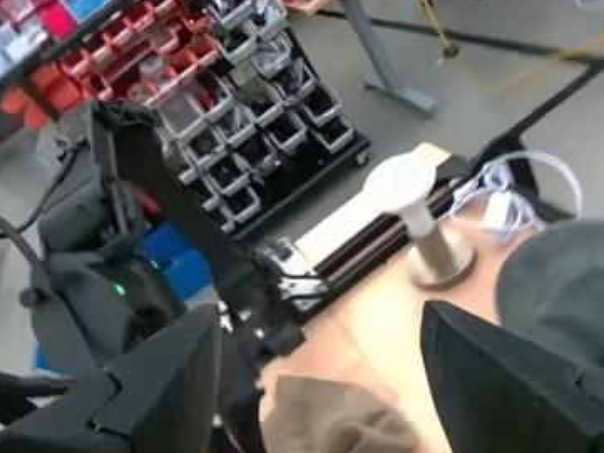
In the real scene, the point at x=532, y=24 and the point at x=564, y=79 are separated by 61.4cm, point to point.
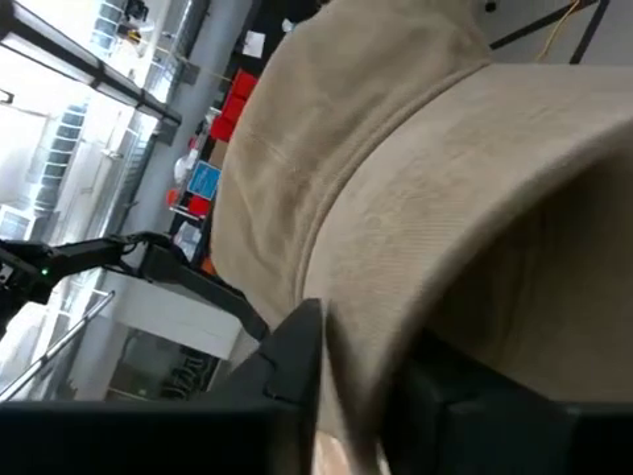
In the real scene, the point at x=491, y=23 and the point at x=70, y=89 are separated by 380.7cm, point to point.
